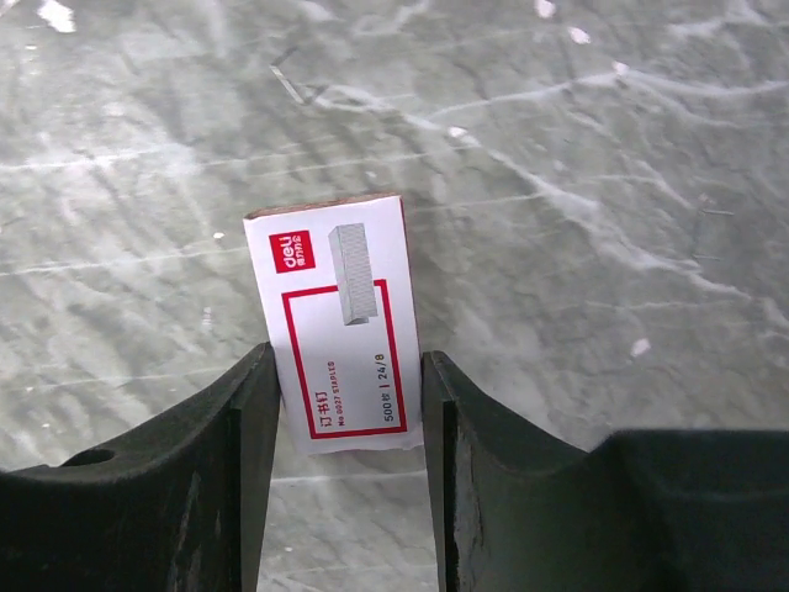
How wide do my fingers need to spread to hold the box at x=327, y=247, in inches?
=> 1.5 inches
What size is the box at x=327, y=247 along its longest edge, in inches?
=> 2.6 inches
Could you estimate how far the box at x=327, y=247 is from the camera, in inches?
=> 5.2 inches
